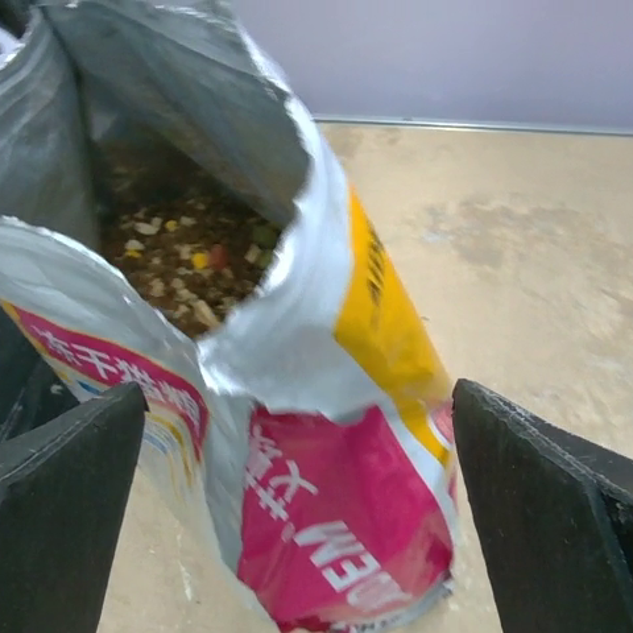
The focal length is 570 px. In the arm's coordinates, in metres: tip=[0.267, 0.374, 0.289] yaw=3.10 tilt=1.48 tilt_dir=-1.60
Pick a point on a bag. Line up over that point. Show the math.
Bag: at (73, 99)
Spot straight below the gripper: (334, 625)
Gap right in the image ≈ -0.089 m
Gap up in the image ≈ 0.144 m
Image right, in the arm's axes = (cos(yaw), sin(yaw)) = (cos(3.10), sin(3.10)) = (-0.999, 0.042)
Image up, in the arm's axes = (-sin(yaw), cos(yaw)) = (-0.042, -0.999)
Move = gap right × image right + gap up × image up = -0.089 × (-0.999, 0.042) + 0.144 × (-0.042, -0.999) = (0.083, -0.148) m
Target = tip + move = (0.267, 0.374) + (0.083, -0.148) = (0.350, 0.226) m
Length of the move = √(0.083² + (-0.148)²) = 0.170 m
Lined up already (within 0.02 m)? 0.170 ≥ 0.02, so no
